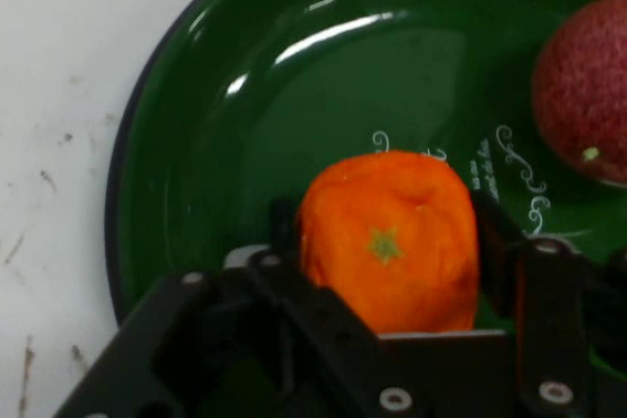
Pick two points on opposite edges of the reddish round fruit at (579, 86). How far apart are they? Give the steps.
Actual size ≈ 5.0 cm
Opposite edges: (579, 11), (579, 170)
Size in pixels = 170 - 11 = 159 px
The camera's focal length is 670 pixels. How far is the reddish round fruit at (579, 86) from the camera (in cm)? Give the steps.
Distance = focal length · actual size / size in pixels = 670 · 5.0 / 159 = 21.1 cm
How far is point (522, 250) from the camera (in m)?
0.142
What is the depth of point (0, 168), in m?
0.233
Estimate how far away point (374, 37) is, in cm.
24.6
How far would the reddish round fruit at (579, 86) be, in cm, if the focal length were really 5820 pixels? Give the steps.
Distance = focal length · actual size / size in pixels = 5820 · 5.0 / 159 = 183.0 cm
